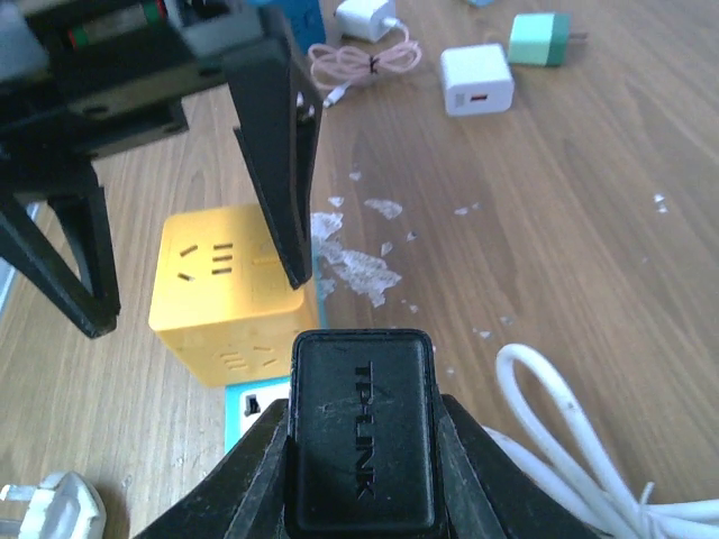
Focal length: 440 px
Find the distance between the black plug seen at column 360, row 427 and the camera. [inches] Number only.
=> 3.0
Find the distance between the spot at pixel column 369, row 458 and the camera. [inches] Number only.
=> 2.9
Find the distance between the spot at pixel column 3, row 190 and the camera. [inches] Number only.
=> 5.8
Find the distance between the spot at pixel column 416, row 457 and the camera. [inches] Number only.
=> 2.8
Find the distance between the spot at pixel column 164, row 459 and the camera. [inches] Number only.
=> 8.9
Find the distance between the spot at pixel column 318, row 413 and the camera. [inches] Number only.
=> 3.0
